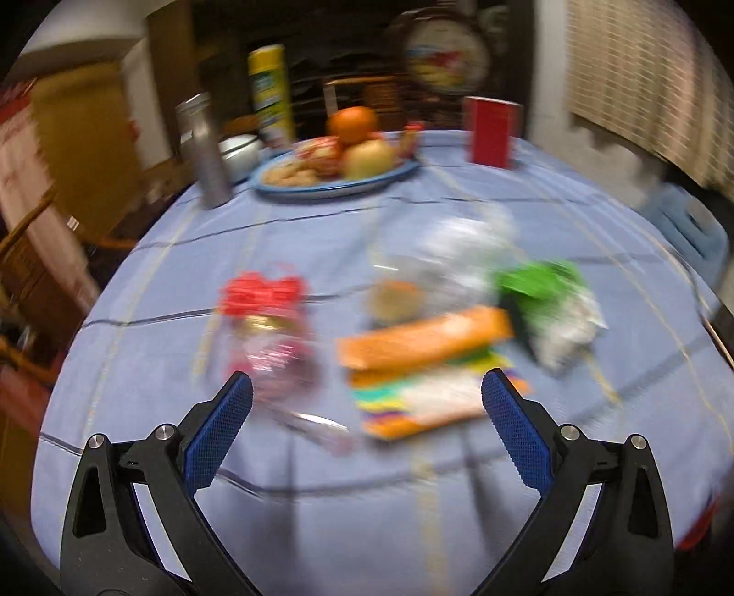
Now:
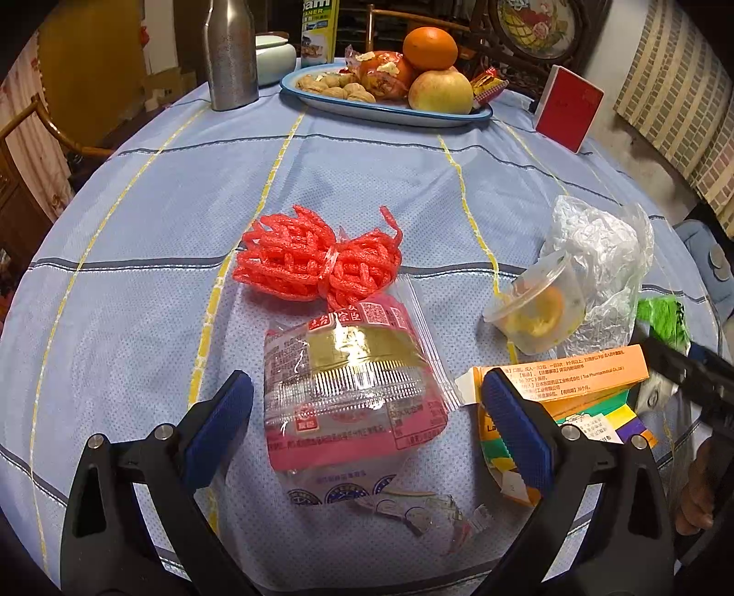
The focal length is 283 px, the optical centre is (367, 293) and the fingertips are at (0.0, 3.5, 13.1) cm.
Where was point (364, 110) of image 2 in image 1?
[307, 193]
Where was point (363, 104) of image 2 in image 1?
[306, 188]
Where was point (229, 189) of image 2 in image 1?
[220, 267]
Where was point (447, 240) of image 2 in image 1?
[356, 274]
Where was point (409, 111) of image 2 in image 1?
[340, 185]
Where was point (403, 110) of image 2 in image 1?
[336, 186]
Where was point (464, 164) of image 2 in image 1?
[380, 216]
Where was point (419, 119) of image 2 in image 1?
[350, 189]
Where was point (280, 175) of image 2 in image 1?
[253, 254]
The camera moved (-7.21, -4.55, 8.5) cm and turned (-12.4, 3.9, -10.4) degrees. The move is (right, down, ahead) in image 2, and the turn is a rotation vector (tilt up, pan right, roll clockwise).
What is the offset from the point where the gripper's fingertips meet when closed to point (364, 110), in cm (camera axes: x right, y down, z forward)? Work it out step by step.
Match in image 1: (307, 193)
Lens distortion: significant, but it mostly cancels in the depth
Corrected for the turn = (307, 193) rotated by (12.4, -3.9, 10.4) degrees = (306, 102)
Shift in x = 306 - 364 = -58 px
Pixels from centre = 306 - 367 = -61 px
Depth = (focal length * move right - pixels from centre * move ahead) / shift = (283 * (-7.21) - (-61) * 8.5) / (-58) = (-2040.43 - (-518.5)) / (-58) = -1521.93 / (-58) = 26.2 cm
Right of the camera ~ -0.4 cm
Down from the camera ~ -20.0 cm
Offset = (right, down, depth) - fingertips = (-0.4, -20.0, 26.2) - (0.0, 3.5, 13.1) = (-0.4, -23.5, 13.1) cm
Between the fingers? no
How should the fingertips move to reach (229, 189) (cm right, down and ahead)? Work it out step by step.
Match in image 1: (220, 267)
Lens distortion: too large to triangulate
Depth by eye ~ 18.5 cm
Right of the camera ~ -10.4 cm
Down from the camera ~ -7.9 cm
Offset = (right, down, depth) - fingertips = (-10.4, -7.9, 18.5) - (0.0, 3.5, 13.1) = (-10.4, -11.4, 5.4) cm
Between the fingers? no
